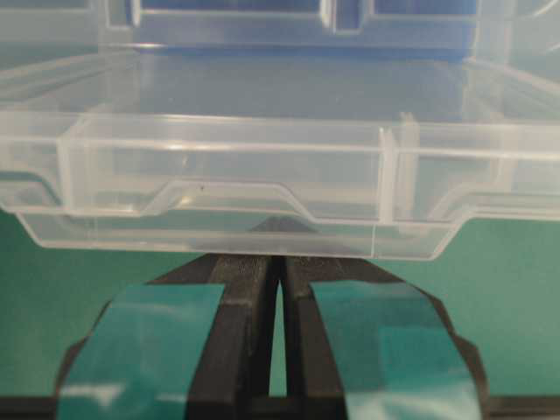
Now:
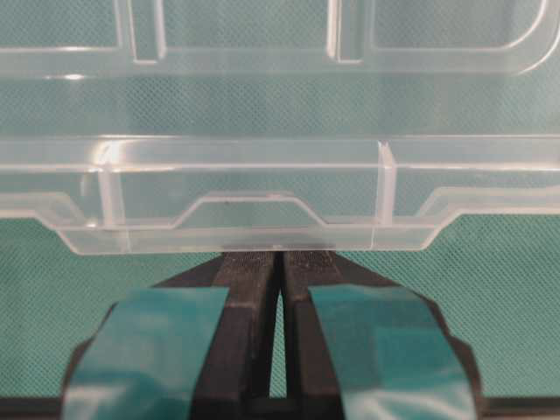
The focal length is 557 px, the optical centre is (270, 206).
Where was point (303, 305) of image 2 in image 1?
on the gripper
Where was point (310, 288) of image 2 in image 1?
on the gripper
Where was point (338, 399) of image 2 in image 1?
on the gripper
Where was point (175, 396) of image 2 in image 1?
on the gripper
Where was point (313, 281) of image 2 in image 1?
on the gripper
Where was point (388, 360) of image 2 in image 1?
on the gripper
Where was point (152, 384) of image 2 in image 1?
on the gripper
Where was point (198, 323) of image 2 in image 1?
moved
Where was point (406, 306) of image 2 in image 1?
on the gripper
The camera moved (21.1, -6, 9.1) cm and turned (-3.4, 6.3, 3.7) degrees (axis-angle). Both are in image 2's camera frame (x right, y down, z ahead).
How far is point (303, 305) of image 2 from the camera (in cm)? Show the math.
Match in image 1: it moves with the camera, so can't triangulate
Estimated depth ≈ 8.8 cm
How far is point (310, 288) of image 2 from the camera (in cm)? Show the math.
Match in image 1: it moves with the camera, so can't triangulate
Estimated depth ≈ 9.3 cm
